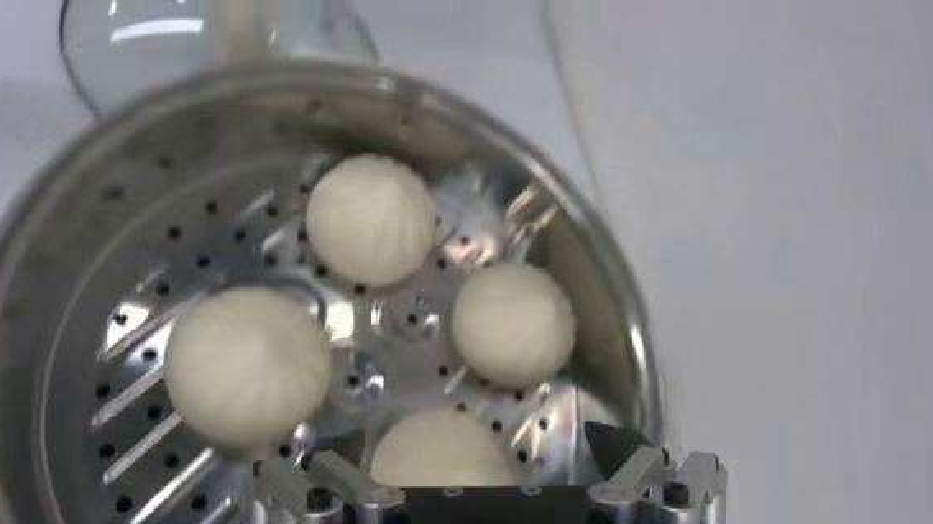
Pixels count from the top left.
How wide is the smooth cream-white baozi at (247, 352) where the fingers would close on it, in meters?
0.071 m
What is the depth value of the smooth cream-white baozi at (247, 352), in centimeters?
I'd say 23.4 cm.
